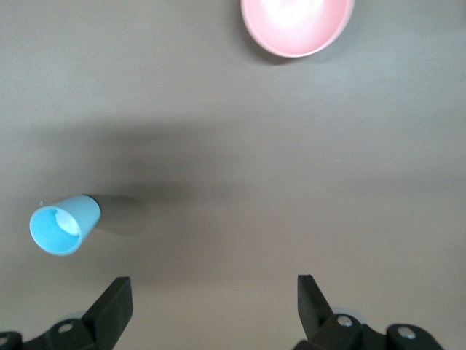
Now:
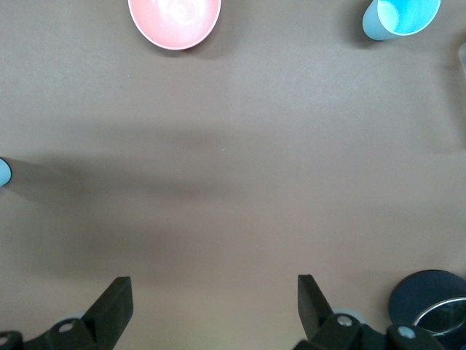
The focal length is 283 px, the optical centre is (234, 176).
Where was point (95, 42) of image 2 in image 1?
[188, 56]
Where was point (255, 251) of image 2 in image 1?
[370, 264]
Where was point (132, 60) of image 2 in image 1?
[232, 72]
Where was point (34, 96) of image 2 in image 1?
[121, 123]
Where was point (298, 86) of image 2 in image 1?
[420, 82]
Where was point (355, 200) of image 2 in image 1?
out of view
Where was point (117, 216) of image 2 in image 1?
[217, 244]
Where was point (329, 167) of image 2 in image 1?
[453, 167]
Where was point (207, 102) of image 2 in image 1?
[317, 110]
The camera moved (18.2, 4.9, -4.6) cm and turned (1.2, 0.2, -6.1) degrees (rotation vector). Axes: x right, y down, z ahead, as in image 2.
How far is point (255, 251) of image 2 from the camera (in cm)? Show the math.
Match in image 1: (370, 264)
Lens distortion: small
With the camera's turn undone = (370, 264) rotated by (-1.2, -0.2, 6.1) degrees = (359, 284)
Disparity in x = 359 - 255 = 104 px
Pixels from centre = 359 - 234 = 125 px
Depth = (focal length * move right - pixels from centre * move ahead) / disparity = (283 * 18.2 - 125 * (-4.6)) / 104 = (5150.6 - (-575)) / 104 = 5725.6 / 104 = 55.1 cm
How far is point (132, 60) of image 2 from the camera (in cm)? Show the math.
Match in image 1: (232, 72)
Lens distortion: small
With the camera's turn undone = (232, 72) rotated by (-1.2, -0.2, 6.1) degrees = (242, 79)
Disparity in x = 242 - 132 = 110 px
Pixels from centre = 242 - 234 = 8 px
Depth = (focal length * move right - pixels from centre * move ahead) / disparity = (283 * 18.2 - 8 * (-4.6)) / 110 = (5150.6 - (-36.8)) / 110 = 5187.4 / 110 = 47.2 cm
